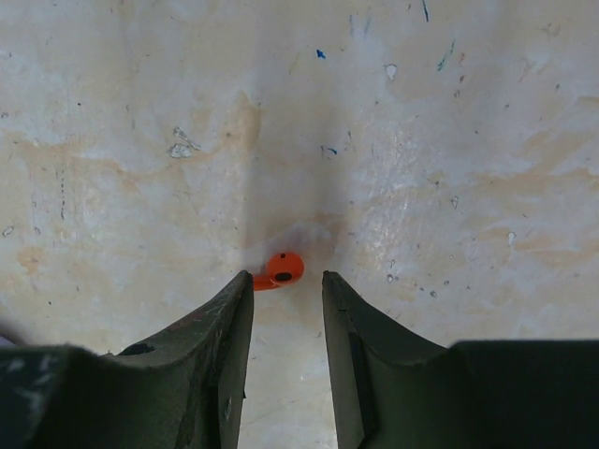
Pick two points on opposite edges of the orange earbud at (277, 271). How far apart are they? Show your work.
Physical span: about 1.3 cm
Edges: (273, 256), (281, 285)
Span in pixels = sqrt((281 - 273)^2 + (285 - 256)^2) = 30 px
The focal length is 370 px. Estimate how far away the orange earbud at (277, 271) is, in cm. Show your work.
Distance = focal length * physical span / span in pixels = 370 * 1.3 / 30 = 16.0 cm
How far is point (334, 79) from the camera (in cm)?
13.2
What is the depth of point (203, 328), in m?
0.087
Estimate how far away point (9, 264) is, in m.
0.161
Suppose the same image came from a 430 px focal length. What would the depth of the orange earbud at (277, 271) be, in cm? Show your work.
Distance = focal length * physical span / span in pixels = 430 * 1.3 / 30 = 18.6 cm
